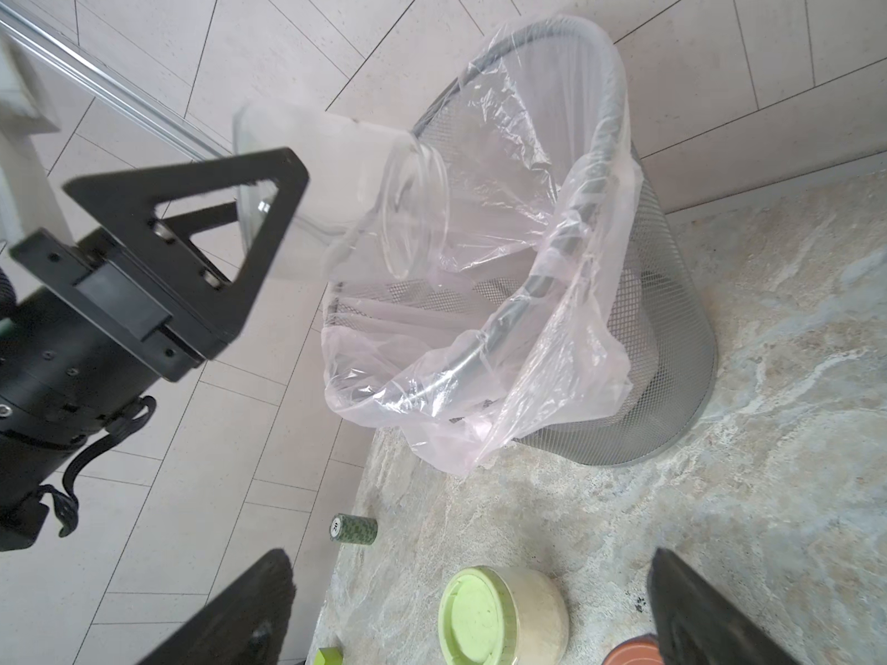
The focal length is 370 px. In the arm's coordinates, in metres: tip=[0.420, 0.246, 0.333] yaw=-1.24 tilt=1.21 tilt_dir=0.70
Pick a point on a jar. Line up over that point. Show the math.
Jar: pixel (504, 615)
Where the gripper would land: (753, 610)
Error right in the image: about -0.154 m
Error up in the image: about -0.004 m
Image right, in the arm's axes = (cos(yaw), sin(yaw)) = (cos(-1.24), sin(-1.24)) = (0.325, -0.946)
Image up, in the arm's axes = (-sin(yaw), cos(yaw)) = (0.946, 0.325)
Move = error right * image right + error up * image up = -0.154 * (0.325, -0.946) + (-0.004) * (0.946, 0.325) = (-0.054, 0.144) m
Goal = tip + move = (0.420, 0.246) + (-0.054, 0.144) = (0.366, 0.390) m
Distance to move = sqrt((-0.054)^2 + 0.144^2) = 0.154 m
Lined up already (within 0.02 m)? 0.154 >= 0.02, so no
